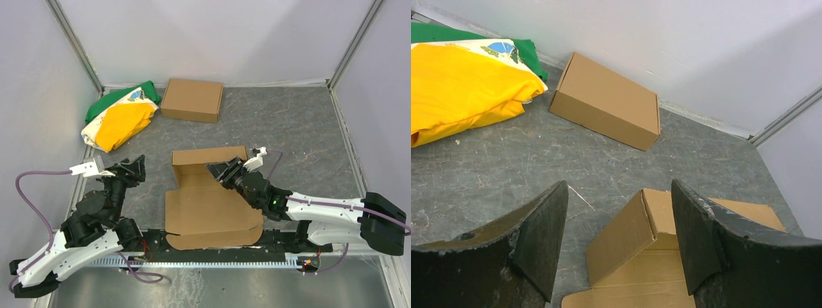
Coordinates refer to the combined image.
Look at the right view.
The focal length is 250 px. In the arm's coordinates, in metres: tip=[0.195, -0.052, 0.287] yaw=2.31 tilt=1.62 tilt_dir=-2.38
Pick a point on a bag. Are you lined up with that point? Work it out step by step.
Bag: pixel (462, 83)
Going straight down, the gripper lands at: (519, 295)
Error right in the image ≈ -0.183 m
Error up in the image ≈ 0.289 m
Image right, in the arm's axes = (cos(yaw), sin(yaw)) = (cos(2.31), sin(2.31)) = (-0.674, 0.739)
Image up, in the arm's axes = (-sin(yaw), cos(yaw)) = (-0.739, -0.674)
Move = error right × image right + error up × image up = -0.183 × (-0.674, 0.739) + 0.289 × (-0.739, -0.674) = (-0.090, -0.330) m
Target = tip + move = (0.195, -0.052) + (-0.090, -0.330) = (0.105, -0.382) m
Distance to move = √((-0.090)² + (-0.330)²) = 0.342 m
Lined up (within 0.02 m)? 0.342 ≥ 0.02, so no
